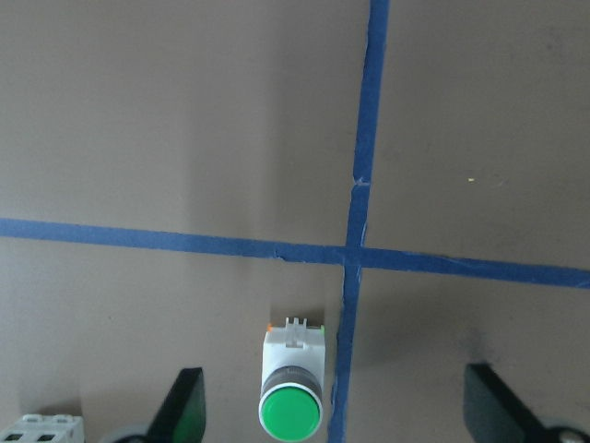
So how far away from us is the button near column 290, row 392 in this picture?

17.7 cm

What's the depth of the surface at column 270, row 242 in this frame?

23.0 cm

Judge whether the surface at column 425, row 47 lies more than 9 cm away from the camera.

yes

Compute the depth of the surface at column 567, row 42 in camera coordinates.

21.3 cm

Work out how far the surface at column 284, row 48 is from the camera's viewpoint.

21.5 cm

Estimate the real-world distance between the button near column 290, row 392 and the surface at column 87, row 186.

15.0 cm

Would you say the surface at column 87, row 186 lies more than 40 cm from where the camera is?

no

